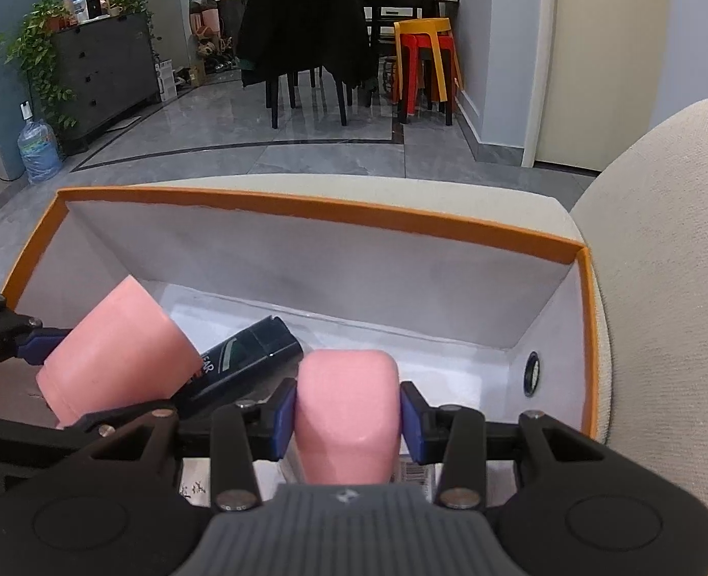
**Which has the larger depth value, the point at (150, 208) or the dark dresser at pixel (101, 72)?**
The dark dresser at pixel (101, 72) is the farther one.

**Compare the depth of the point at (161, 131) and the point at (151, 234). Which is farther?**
The farther one is the point at (161, 131).

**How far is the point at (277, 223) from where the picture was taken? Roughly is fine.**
It's about 7 inches away.

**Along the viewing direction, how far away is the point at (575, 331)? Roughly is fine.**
5 inches, roughly.

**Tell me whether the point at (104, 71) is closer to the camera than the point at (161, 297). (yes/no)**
no

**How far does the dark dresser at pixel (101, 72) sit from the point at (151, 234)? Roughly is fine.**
I get 121 inches.

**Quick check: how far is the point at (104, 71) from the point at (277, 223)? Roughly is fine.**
125 inches or so.

